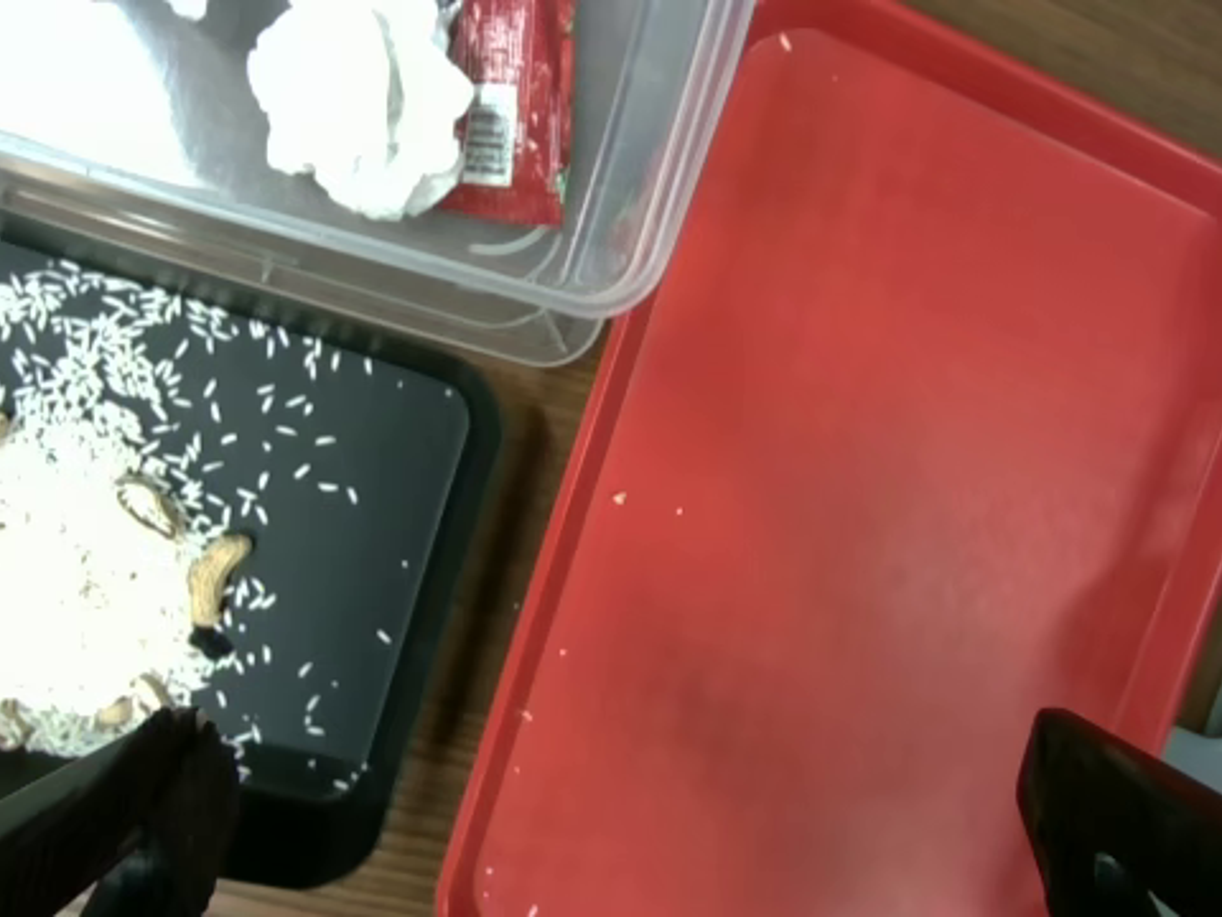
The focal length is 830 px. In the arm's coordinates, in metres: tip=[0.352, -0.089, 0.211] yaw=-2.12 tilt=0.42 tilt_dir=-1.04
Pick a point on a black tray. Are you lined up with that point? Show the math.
Black tray: pixel (357, 564)
Going straight down, the gripper lands at: (502, 499)
Offset right in the image ≈ -0.053 m
Offset up in the image ≈ -0.023 m
Image right, in the arm's axes = (cos(yaw), sin(yaw)) = (cos(-2.12), sin(-2.12)) = (-0.522, -0.853)
Image up, in the arm's axes = (-sin(yaw), cos(yaw)) = (0.853, -0.522)
Move = offset right × image right + offset up × image up = -0.053 × (-0.522, -0.853) + (-0.023) × (0.853, -0.522) = (0.008, 0.057) m
New position = tip + move = (0.352, -0.089) + (0.008, 0.057) = (0.360, -0.032) m
Length of the move = √(0.008² + 0.057²) = 0.058 m
Lined up (within 0.02 m)? 0.058 ≥ 0.02, so no
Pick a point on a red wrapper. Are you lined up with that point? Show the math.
Red wrapper: pixel (515, 100)
Going straight down, the gripper lands at: (502, 499)
Offset right in the image ≈ 0.003 m
Offset up in the image ≈ 0.138 m
Image right, in the arm's axes = (cos(yaw), sin(yaw)) = (cos(-2.12), sin(-2.12)) = (-0.522, -0.853)
Image up, in the arm's axes = (-sin(yaw), cos(yaw)) = (0.853, -0.522)
Move = offset right × image right + offset up × image up = 0.003 × (-0.522, -0.853) + 0.138 × (0.853, -0.522) = (0.116, -0.075) m
New position = tip + move = (0.352, -0.089) + (0.116, -0.075) = (0.468, -0.164) m
Length of the move = √(0.116² + (-0.075)²) = 0.138 m
Lined up (within 0.02 m)? 0.138 ≥ 0.02, so no
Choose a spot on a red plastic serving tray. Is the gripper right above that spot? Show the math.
Red plastic serving tray: pixel (950, 370)
Going straight down, the gripper lands at: (502, 499)
Offset right in the image ≈ 0.185 m
Offset up in the image ≈ 0.051 m
Image right, in the arm's axes = (cos(yaw), sin(yaw)) = (cos(-2.12), sin(-2.12)) = (-0.522, -0.853)
Image up, in the arm's axes = (-sin(yaw), cos(yaw)) = (0.853, -0.522)
Move = offset right × image right + offset up × image up = 0.185 × (-0.522, -0.853) + 0.051 × (0.853, -0.522) = (-0.053, -0.184) m
New position = tip + move = (0.352, -0.089) + (-0.053, -0.184) = (0.299, -0.273) m
Length of the move = √((-0.053)² + (-0.184)²) = 0.191 m
Lined up (within 0.02 m)? 0.191 ≥ 0.02, so no
